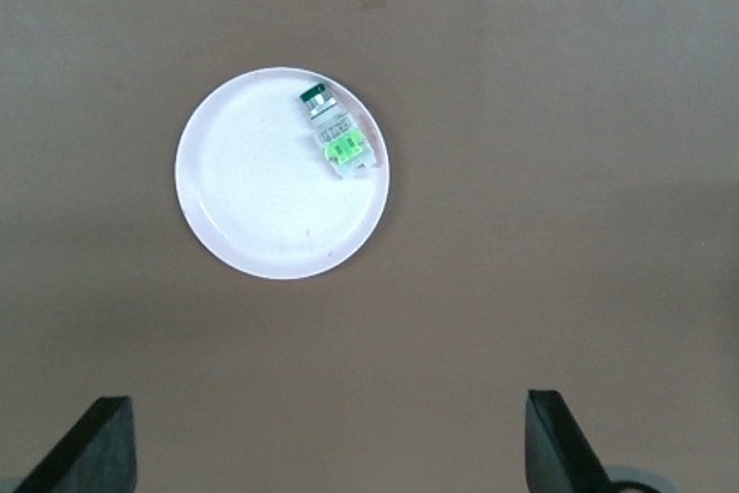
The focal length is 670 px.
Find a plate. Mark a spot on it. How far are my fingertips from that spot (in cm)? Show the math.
Where the fingertips would meet: pixel (334, 407), depth: about 16.4 cm
Plate: pixel (266, 204), depth: about 59.2 cm
Ahead = object depth - fingertip depth = 59.2 - 16.4 = 42.8 cm
Right of the fingertips: about -8.8 cm
Down from the fingertips: about -1.9 cm
Distance = sqrt(ahead^2 + right^2 + down^2) = sqrt(42.8^2 + (-8.8)^2 + (-1.9)^2) = 43.7 cm
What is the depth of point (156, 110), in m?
0.58
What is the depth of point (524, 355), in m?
0.61
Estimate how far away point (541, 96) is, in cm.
59.1
